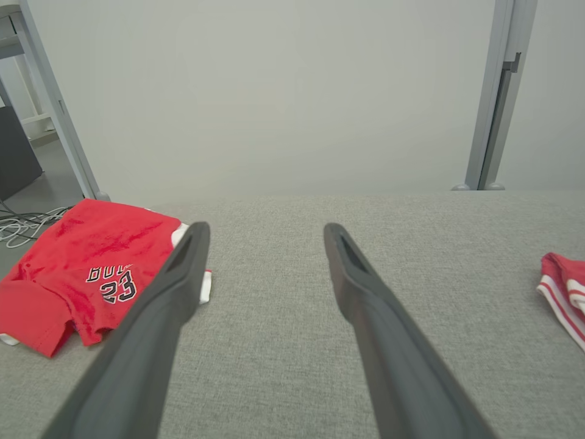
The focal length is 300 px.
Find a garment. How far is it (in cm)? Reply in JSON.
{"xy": [69, 291], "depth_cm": 25.8}
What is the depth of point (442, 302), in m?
0.223
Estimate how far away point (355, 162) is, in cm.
68.7
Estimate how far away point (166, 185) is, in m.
0.832
